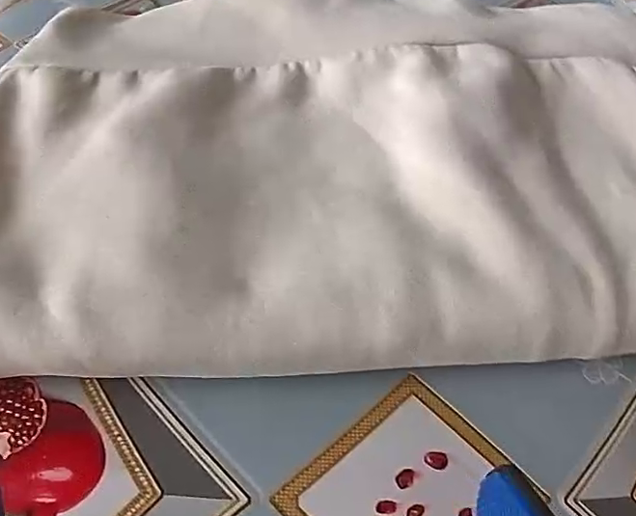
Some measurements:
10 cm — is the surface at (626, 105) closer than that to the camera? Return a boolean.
false
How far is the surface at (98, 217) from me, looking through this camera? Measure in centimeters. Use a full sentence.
The distance between the lens and the surface at (98, 217) is 22.6 cm.
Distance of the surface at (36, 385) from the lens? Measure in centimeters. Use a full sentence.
The range from the camera to the surface at (36, 385) is 21.1 cm.
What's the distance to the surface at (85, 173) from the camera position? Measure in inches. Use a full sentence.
The distance from the camera to the surface at (85, 173) is 9.6 in.
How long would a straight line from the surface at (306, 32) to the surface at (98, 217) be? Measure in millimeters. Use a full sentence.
The straight-line distance between the surface at (306, 32) and the surface at (98, 217) is 162 mm.
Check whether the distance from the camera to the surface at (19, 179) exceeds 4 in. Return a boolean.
true
